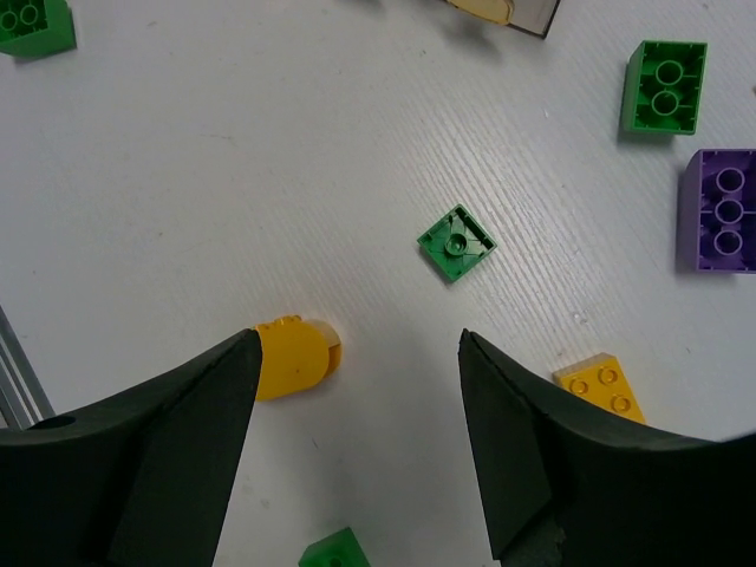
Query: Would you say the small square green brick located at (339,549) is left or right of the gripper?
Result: The small square green brick located at (339,549)? left.
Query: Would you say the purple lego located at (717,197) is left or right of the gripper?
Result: The purple lego located at (717,197)? right.
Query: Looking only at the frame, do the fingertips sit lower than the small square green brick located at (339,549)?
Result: No.
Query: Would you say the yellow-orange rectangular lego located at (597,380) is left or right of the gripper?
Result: The yellow-orange rectangular lego located at (597,380)? right.
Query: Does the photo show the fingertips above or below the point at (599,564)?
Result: In the photo, the fingertips are above the point at (599,564).
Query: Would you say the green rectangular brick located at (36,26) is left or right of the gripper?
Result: The green rectangular brick located at (36,26)? left.
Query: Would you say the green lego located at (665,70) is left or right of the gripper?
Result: The green lego located at (665,70)? right.
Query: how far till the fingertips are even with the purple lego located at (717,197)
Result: Roughly 11.0cm.
